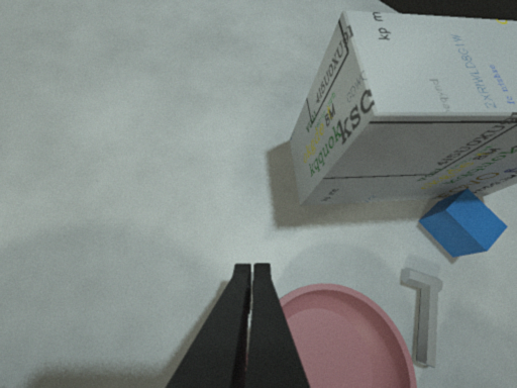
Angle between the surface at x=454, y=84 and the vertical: 90°
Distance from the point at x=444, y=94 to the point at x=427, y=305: 11.3 centimeters
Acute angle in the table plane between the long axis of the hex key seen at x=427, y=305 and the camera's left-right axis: 72°
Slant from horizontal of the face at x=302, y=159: 90°
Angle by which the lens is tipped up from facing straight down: 23°
